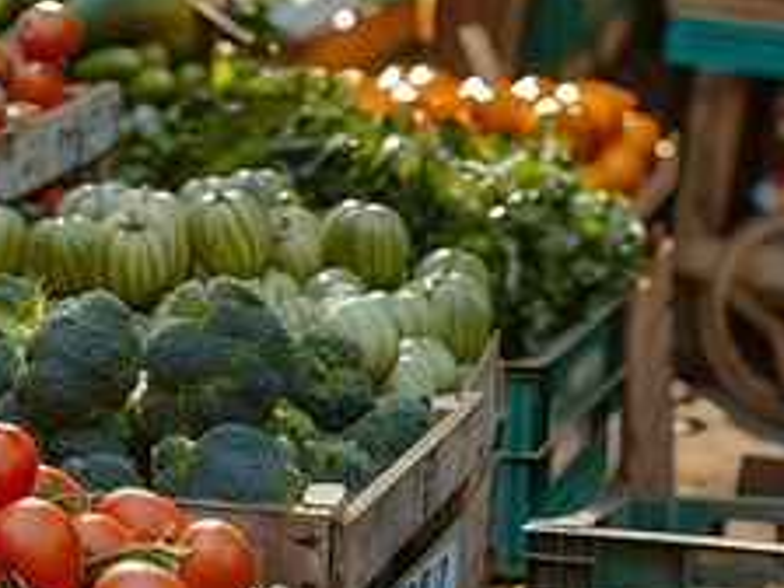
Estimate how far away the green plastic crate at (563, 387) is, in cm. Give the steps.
Edge pixels: (499, 431), (627, 321)
Actual size ≈ 38.1 cm
Size in the image = √((627 - 499)² + (431 - 321)²) = 169 px
Focal length ≈ 2640 px
Distance = focal length · actual size / size in the image = 2640 · 38.1 / 169 = 595.2 cm
